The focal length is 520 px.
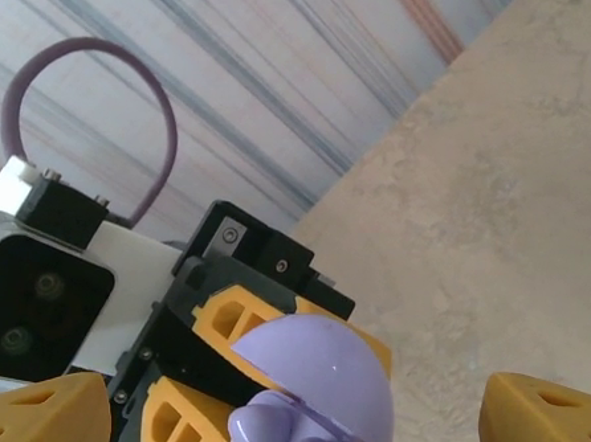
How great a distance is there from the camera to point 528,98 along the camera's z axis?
1.814 feet

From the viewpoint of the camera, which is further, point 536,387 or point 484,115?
point 484,115

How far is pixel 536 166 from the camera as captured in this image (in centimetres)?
49.9

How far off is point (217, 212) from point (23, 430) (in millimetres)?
130

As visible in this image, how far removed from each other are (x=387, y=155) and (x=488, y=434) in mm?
593

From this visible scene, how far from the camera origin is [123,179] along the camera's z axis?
688mm

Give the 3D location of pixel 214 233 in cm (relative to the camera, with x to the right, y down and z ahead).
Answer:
(-3.1, 0.5, 19.6)

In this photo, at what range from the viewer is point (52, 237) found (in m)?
0.159

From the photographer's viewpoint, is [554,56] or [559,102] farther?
[554,56]

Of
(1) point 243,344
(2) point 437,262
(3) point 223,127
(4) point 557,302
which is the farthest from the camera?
(3) point 223,127

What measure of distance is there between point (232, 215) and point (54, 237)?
0.063m

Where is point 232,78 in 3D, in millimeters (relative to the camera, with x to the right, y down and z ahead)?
(-81, -184, 668)

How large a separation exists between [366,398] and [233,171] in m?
0.648

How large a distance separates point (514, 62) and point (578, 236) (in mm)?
255

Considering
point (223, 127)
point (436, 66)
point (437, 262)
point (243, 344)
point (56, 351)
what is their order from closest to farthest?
point (243, 344)
point (56, 351)
point (437, 262)
point (223, 127)
point (436, 66)

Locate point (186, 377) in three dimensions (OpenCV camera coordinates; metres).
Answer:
(-0.037, 0.052, 0.175)

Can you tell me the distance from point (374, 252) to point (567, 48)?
30.1cm

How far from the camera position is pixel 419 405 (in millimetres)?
451

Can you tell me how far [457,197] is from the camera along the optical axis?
21.50 inches

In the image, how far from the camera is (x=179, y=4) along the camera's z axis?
607mm

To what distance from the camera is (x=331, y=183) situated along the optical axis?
787mm

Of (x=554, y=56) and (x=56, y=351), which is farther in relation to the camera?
(x=554, y=56)

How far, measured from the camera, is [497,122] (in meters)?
0.566
